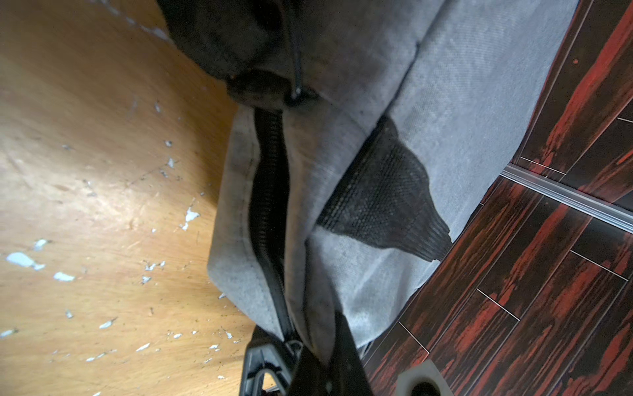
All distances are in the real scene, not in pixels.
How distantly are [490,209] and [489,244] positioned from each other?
0.351 feet

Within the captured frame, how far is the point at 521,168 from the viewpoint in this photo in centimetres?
68.0

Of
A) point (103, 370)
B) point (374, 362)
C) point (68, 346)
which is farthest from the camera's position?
point (374, 362)

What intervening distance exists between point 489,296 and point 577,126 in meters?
0.45

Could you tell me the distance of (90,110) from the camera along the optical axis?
77 millimetres

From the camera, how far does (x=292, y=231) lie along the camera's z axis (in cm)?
8.1

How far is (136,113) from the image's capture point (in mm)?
86

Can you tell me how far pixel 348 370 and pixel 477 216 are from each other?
2.717 feet

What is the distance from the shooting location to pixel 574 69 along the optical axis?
15.77 inches

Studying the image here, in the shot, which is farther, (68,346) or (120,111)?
(68,346)

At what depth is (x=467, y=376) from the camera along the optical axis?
600 mm

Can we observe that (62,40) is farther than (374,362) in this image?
No

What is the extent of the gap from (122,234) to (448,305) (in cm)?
80.1

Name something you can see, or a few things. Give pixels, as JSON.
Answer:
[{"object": "black zipper", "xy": [267, 206]}]

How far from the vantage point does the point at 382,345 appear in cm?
72.0

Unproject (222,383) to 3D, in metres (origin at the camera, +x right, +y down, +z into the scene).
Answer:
(-0.107, 0.189, 0.242)

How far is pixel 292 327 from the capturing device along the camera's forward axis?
0.10 metres

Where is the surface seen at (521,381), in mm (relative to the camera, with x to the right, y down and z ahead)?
(501, 429, 552)
